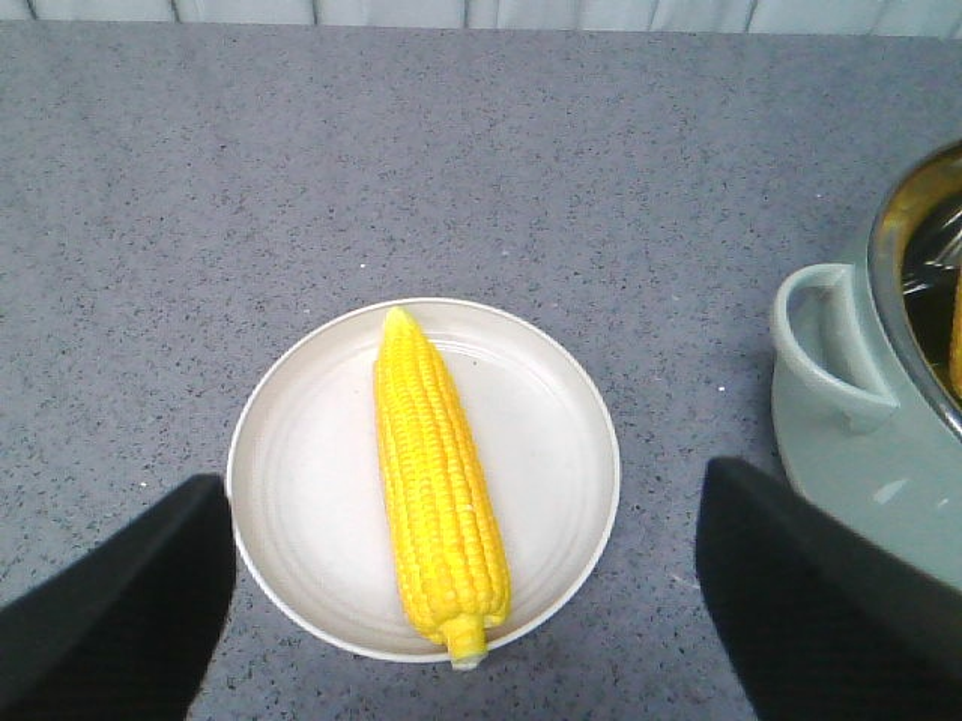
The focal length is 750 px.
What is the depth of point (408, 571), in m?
0.328
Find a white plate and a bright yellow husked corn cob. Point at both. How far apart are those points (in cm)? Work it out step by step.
White plate: pixel (302, 464), depth: about 39.6 cm
Bright yellow husked corn cob: pixel (445, 536), depth: about 32.6 cm
Offset in the image plane: about 7.9 cm
Depth offset = 39.6 - 32.6 = 7.0 cm
Total distance = sqrt(offset in the image plane^2 + depth offset^2) = sqrt(7.9^2 + 7.0^2) = 10.6 cm
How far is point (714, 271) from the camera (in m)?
0.490
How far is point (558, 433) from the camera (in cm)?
40.4
